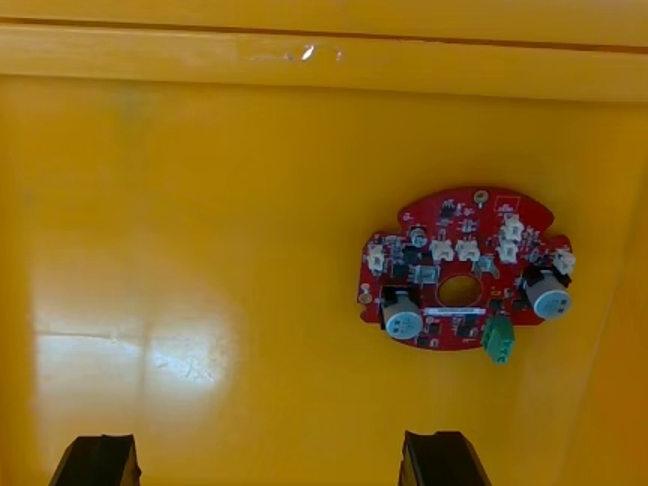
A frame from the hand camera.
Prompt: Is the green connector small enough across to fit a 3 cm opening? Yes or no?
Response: Yes

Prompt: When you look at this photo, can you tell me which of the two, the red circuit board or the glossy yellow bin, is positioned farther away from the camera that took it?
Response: Farther: the red circuit board

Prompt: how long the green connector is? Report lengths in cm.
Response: About 2.1 cm, I think.

